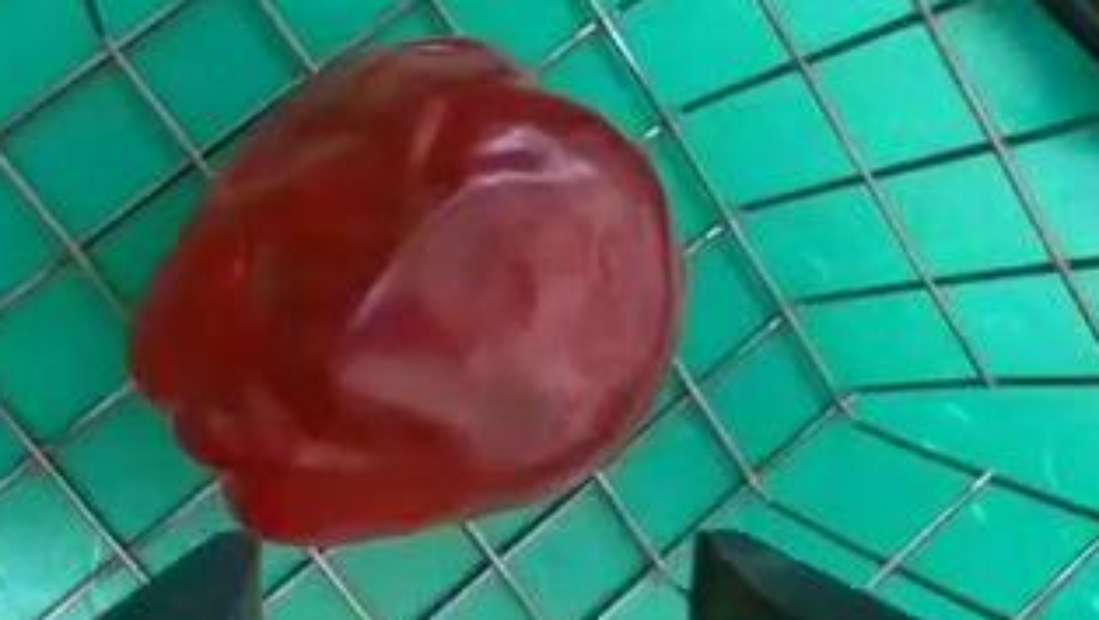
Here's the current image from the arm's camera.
Would a ruler show the red round fruit as wider than 120 mm? (Y/N)
=> N
The red round fruit is how far from the camera in mm?
=> 154 mm
